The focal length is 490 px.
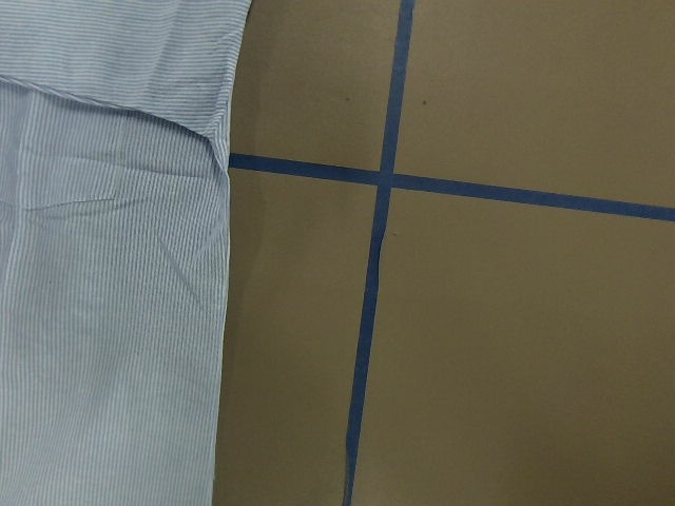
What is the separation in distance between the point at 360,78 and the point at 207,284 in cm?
17.7

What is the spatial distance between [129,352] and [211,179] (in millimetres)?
130

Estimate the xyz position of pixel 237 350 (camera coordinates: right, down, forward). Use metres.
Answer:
(-0.071, 0.069, 0.341)

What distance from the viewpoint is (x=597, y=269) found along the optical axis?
0.361 metres

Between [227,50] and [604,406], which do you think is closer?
[227,50]

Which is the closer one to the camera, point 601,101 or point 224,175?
point 224,175

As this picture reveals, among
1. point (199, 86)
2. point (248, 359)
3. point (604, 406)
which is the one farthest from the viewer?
point (604, 406)

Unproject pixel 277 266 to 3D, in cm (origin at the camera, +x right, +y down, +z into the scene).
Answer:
(-4.3, 1.0, 34.1)

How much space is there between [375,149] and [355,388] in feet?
0.561

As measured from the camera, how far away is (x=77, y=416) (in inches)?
12.95

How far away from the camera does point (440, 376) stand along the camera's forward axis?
1.165ft

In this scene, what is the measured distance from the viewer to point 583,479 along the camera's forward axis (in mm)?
370

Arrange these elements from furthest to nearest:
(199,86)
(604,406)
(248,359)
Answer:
(604,406) → (248,359) → (199,86)

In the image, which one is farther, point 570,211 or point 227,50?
point 570,211

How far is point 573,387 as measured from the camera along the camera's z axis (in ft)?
1.196

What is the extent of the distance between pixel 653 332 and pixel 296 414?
0.274 m

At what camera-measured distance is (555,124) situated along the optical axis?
352 mm

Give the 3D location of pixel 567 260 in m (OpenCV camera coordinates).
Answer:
(0.168, 0.007, 0.359)

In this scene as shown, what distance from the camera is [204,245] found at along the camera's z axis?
33.1cm

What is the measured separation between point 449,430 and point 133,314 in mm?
240

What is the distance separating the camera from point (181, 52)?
1.056 feet

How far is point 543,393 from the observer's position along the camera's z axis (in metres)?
0.363

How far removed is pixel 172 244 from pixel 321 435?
17.1cm
